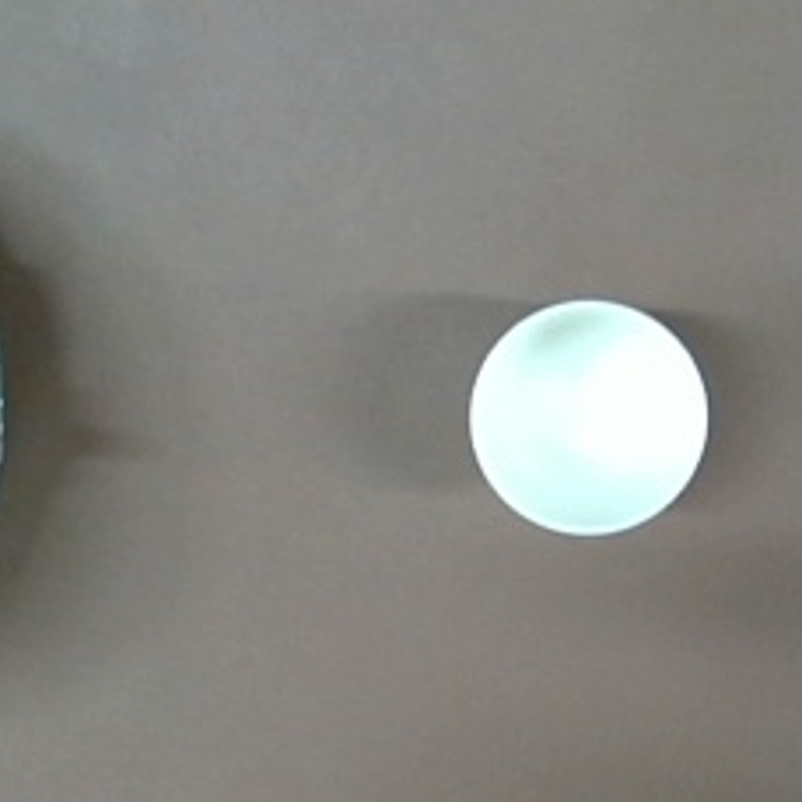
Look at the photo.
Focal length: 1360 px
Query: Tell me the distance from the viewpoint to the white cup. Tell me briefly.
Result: Looks like 46.2 cm.
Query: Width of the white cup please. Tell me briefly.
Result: Just about 8.0 cm.
